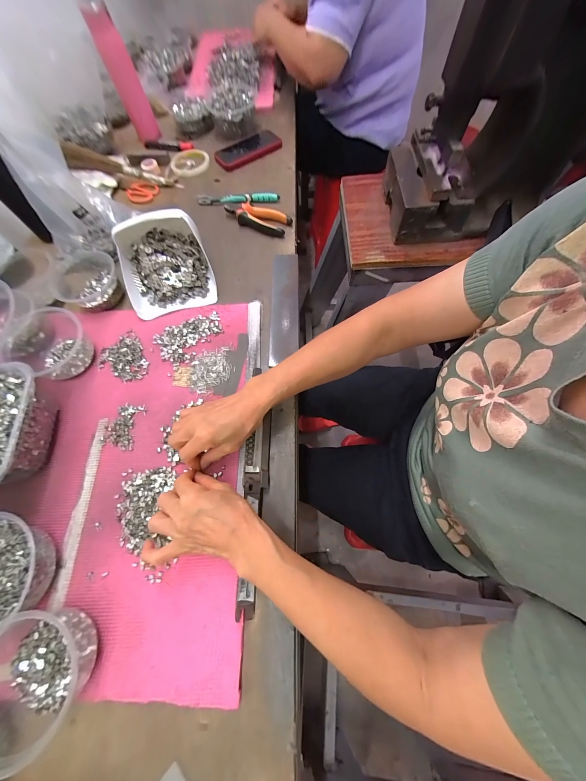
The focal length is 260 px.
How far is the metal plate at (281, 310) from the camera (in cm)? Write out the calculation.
Edge pixels: (287, 254), (283, 360)
True span parallel to the image plane ≈ 19.4 cm
Apparent span = √((287 - 283)² + (360 - 254)²) = 106 px
Distance = focal length · true span / apparent span = 260 · 19.4 / 106 = 47.6 cm
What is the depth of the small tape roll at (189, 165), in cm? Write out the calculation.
Edge pixels: (170, 163), (209, 163)
True span parallel to the image plane ≈ 10.1 cm
Apparent span = 209 - 170 = 39 px
Distance = focal length · true span / apparent span = 260 · 10.1 / 39 = 67.3 cm
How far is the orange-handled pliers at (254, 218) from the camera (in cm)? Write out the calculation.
Edge pixels: (224, 207), (284, 229)
True span parallel to the image plane ≈ 13.7 cm
Apparent span = √((284 - 224)² + (229 - 207)²) = 64 px
Distance = focal length · true span / apparent span = 260 · 13.7 / 64 = 55.7 cm
